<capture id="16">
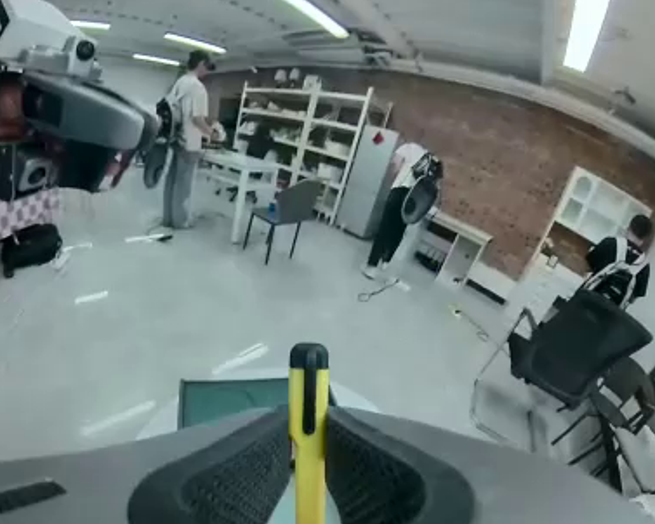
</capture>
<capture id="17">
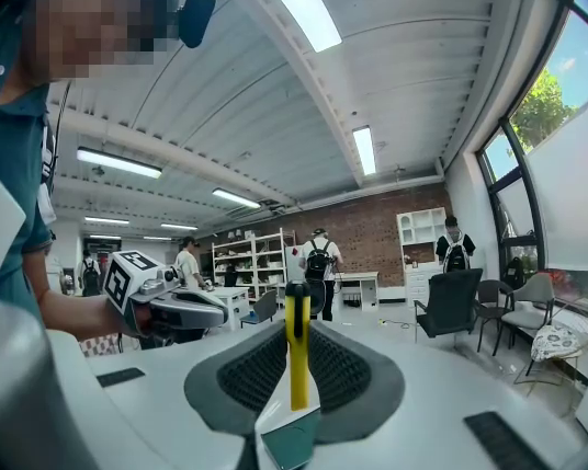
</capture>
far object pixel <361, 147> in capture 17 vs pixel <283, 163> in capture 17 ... pixel <283, 163> in capture 17
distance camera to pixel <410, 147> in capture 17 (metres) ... 2.61
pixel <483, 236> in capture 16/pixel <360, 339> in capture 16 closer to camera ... pixel <360, 339> in capture 16
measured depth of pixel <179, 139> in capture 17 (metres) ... 2.04
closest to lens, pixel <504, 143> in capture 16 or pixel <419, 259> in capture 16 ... pixel <504, 143> in capture 16
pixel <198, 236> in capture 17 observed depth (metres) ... 6.79
